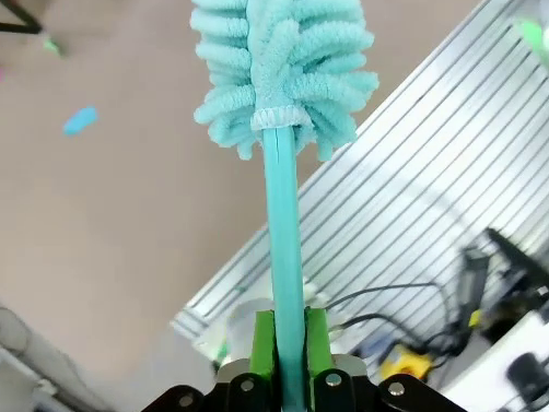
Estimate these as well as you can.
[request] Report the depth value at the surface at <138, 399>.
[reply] 1.716 metres
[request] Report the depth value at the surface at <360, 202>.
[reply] 0.655 metres
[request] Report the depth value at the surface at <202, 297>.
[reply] 0.705 metres
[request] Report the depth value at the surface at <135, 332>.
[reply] 0.563 metres
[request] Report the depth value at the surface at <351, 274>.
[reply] 0.695 metres
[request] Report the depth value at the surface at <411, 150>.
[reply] 0.628 metres
